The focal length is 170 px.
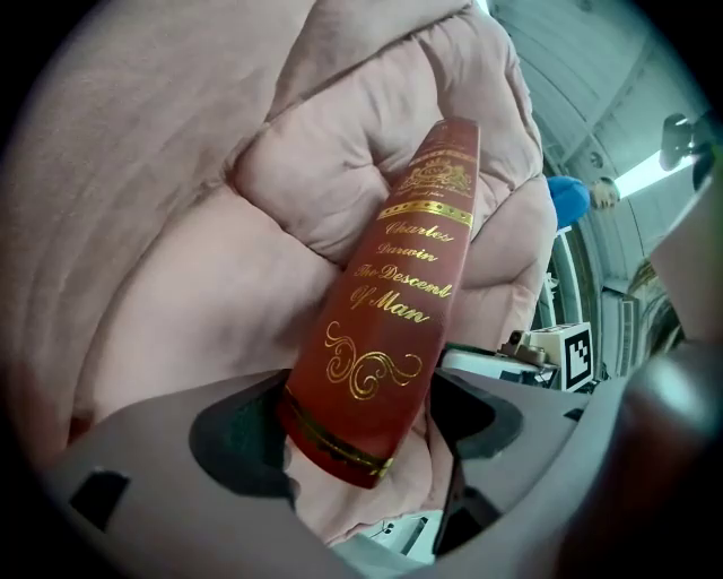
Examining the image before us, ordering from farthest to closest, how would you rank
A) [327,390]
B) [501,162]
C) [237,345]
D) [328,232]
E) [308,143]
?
[501,162] → [328,232] → [308,143] → [237,345] → [327,390]

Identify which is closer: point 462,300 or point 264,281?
point 264,281

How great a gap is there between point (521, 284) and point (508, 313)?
0.243 feet

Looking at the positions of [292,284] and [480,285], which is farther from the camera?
[480,285]

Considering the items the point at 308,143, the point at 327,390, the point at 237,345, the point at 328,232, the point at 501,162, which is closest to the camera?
the point at 327,390

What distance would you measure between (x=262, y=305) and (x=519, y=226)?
0.442 m

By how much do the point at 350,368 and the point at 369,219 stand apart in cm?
17.9

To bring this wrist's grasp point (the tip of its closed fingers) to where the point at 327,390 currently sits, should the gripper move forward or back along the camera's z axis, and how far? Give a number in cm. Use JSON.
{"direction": "back", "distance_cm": 3.5}

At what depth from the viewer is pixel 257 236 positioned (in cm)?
12.8

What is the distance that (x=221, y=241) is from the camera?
9.9 centimetres

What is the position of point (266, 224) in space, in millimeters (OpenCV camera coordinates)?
(-90, -57, 139)

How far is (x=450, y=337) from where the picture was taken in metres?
0.260

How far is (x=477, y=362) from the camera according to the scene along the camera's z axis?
0.395 feet

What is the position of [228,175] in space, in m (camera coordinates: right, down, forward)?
(-0.118, -0.096, 0.110)

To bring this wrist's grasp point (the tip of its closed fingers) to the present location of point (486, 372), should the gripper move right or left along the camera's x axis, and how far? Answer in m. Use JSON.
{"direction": "right", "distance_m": 0.093}

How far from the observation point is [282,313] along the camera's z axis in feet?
0.461

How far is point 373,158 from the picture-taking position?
0.186 meters

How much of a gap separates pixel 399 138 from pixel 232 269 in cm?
22.5

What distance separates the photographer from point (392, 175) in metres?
0.213

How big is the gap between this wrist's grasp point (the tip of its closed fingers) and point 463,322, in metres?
0.223

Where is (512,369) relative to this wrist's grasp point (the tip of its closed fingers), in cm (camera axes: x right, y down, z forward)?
(11.6, 1.6, -0.2)

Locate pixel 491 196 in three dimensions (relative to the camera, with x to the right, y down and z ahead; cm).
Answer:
(24.6, -17.3, 26.2)

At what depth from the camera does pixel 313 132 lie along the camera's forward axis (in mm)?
123

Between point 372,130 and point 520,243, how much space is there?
0.333 metres

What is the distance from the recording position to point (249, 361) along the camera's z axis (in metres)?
0.109

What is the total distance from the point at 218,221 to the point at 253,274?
0.048 meters

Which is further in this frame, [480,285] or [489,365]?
[480,285]
